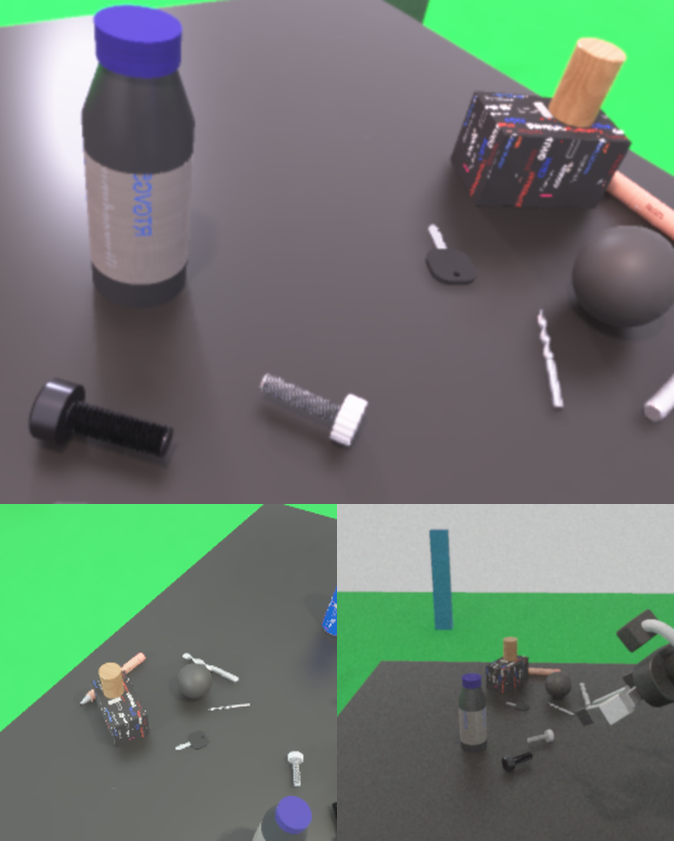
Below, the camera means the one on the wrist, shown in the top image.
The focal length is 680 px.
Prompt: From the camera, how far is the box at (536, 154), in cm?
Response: 40.9 cm.

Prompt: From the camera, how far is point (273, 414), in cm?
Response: 27.7 cm.

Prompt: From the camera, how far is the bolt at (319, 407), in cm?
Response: 27.0 cm.

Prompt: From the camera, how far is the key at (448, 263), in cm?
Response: 37.3 cm.

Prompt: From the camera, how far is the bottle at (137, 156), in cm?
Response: 25.8 cm.

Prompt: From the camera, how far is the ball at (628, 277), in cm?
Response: 33.0 cm.

